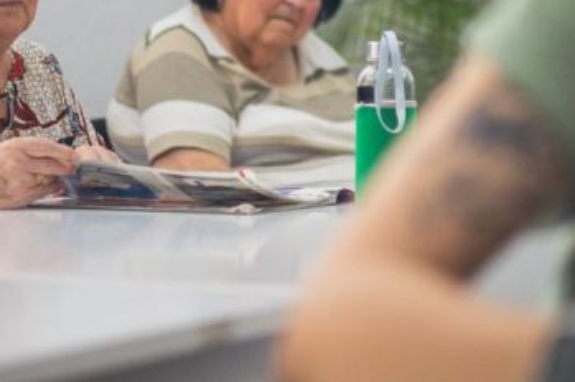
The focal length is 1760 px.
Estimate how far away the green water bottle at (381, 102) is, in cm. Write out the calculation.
Endpoints: (368, 43), (365, 185)
Real size ≈ 20.7 cm
Size in pixels = √((368 - 365)² + (185 - 43)²) = 142 px
Depth = focal length · real size / size in pixels = 1760 · 20.7 / 142 = 256.6 cm
